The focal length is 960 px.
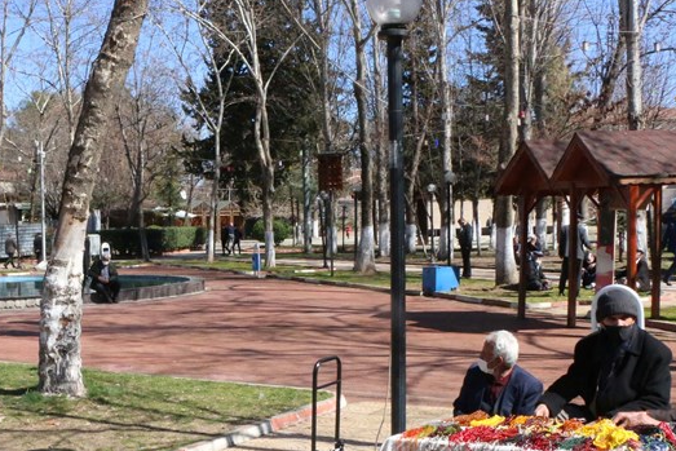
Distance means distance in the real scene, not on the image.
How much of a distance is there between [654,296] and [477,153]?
104 feet

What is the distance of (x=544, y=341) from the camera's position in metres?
15.9

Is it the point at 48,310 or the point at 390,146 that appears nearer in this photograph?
the point at 390,146

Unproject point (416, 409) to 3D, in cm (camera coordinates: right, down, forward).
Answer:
(82, 193, 1025)

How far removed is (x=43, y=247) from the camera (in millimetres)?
42423

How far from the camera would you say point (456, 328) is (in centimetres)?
1754

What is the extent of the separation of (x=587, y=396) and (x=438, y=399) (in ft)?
14.7

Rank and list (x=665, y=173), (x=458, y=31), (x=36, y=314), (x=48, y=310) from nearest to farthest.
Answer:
(x=48, y=310) < (x=665, y=173) < (x=36, y=314) < (x=458, y=31)

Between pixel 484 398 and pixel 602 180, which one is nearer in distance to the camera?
pixel 484 398

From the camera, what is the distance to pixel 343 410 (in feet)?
33.7

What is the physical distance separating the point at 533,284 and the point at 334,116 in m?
27.6

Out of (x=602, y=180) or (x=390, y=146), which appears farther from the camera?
(x=602, y=180)

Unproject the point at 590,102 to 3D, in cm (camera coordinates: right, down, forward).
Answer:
(987, -484, 3928)

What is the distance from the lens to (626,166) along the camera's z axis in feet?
52.7

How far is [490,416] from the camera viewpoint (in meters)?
5.83

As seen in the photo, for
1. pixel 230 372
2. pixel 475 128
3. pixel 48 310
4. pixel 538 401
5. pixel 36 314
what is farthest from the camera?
pixel 475 128

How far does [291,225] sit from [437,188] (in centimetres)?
2622

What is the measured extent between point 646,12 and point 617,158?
14526mm

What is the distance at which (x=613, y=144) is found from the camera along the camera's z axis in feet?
54.7

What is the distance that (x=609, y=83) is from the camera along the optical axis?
31485 millimetres

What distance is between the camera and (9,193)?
61.3 meters

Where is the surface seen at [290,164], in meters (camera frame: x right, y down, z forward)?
(-2.59, -3.26, 51.61)

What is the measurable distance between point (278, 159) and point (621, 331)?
4429 centimetres
